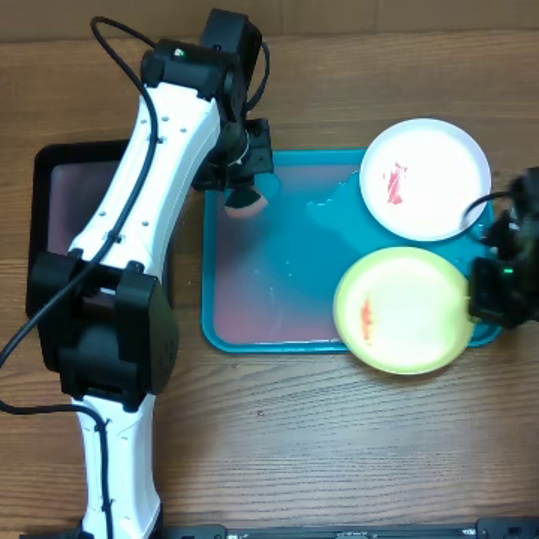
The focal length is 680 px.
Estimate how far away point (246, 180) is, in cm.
78.3
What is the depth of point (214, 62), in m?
0.59
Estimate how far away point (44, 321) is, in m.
0.52
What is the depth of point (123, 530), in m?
0.65
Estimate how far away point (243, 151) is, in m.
0.74
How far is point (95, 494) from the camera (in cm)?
63.1
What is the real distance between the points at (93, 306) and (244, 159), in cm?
26.7
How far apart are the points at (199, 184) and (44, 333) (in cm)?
29.6
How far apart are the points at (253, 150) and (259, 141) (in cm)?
1.3
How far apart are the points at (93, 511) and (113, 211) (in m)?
0.30
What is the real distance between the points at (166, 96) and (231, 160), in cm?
16.7
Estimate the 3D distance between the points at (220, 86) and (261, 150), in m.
0.18
